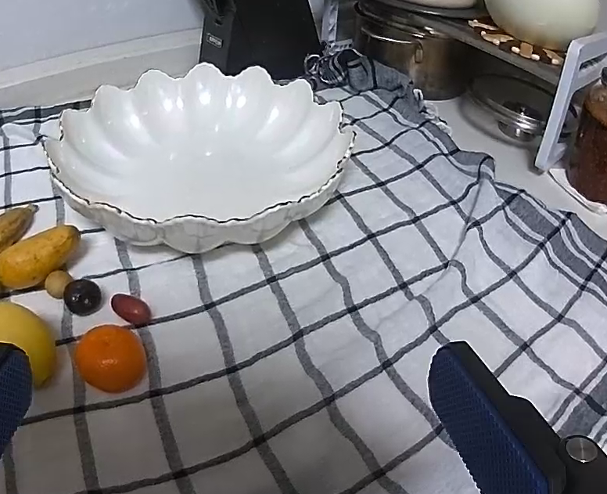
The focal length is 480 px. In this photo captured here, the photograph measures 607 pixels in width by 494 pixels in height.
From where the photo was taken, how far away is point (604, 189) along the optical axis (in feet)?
1.607

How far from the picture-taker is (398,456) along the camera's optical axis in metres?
0.282

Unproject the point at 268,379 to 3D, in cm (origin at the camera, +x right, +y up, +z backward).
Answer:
(-2.2, -9.0, -31.9)

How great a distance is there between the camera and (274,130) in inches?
20.41

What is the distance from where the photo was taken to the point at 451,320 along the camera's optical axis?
37.0 centimetres

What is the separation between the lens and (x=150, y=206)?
434 millimetres

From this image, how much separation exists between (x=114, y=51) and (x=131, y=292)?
416 millimetres

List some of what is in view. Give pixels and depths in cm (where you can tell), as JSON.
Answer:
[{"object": "empty white scalloped bowl", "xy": [200, 156], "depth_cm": 49.8}, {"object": "lemon", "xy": [16, 340]}, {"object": "knife block", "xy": [255, 0], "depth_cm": 55.0}]

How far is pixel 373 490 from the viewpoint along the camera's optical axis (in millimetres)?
264

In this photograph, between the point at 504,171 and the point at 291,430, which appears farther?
the point at 504,171

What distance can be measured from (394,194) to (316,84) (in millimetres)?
246

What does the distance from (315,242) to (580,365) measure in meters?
0.253

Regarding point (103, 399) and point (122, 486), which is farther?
point (103, 399)

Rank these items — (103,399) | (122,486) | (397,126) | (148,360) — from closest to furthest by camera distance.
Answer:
(122,486) → (103,399) → (148,360) → (397,126)

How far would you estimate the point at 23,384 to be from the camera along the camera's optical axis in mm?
95

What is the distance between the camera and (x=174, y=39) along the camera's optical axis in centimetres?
64.3

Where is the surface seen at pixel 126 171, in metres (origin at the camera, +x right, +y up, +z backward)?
(-0.181, 0.077, -0.468)

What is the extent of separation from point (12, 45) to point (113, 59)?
0.146 meters
